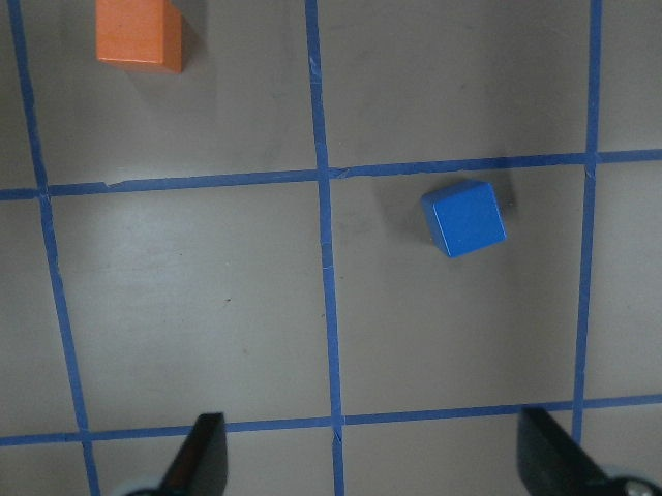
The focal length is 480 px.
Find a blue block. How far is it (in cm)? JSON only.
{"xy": [462, 216], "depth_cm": 37.9}
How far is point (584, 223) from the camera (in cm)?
43.5
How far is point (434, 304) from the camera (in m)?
0.447
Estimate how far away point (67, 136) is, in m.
0.409
